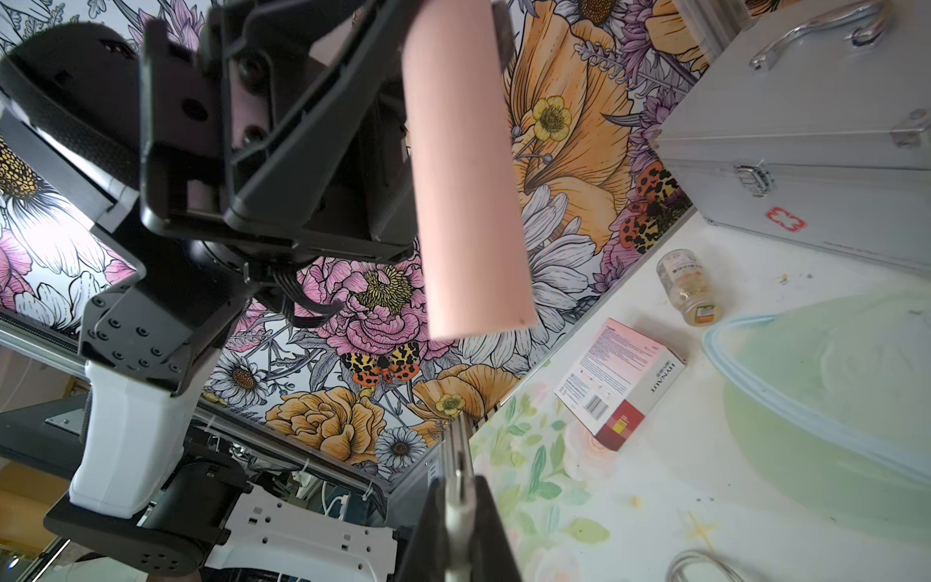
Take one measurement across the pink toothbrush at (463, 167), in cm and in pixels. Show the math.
Real span ≈ 2.3 cm
Edges: (413, 172), (512, 163)
Span in the image = √((512 − 413)² + (172 − 163)²) = 99 px
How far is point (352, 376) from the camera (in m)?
0.649
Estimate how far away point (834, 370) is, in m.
0.290
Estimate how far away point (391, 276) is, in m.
0.567
